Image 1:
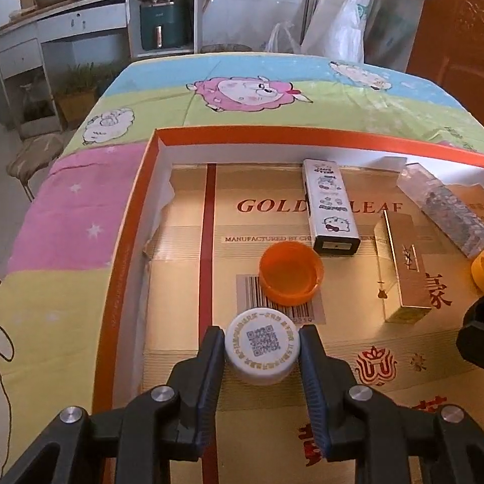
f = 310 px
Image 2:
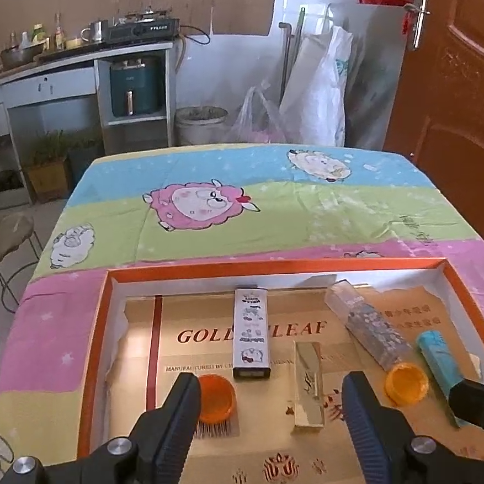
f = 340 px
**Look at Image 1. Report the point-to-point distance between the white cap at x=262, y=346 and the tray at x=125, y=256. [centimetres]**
Somewhere around 7.3 centimetres.

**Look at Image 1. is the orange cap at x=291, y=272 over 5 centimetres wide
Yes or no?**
No.

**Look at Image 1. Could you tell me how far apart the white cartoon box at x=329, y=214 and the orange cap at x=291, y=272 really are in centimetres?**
Around 4.5 centimetres, point to point.

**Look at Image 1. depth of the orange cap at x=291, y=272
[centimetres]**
It's 14.3 centimetres away.

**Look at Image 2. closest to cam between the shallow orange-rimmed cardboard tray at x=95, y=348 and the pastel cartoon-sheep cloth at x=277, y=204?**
It looks like the shallow orange-rimmed cardboard tray is nearer.

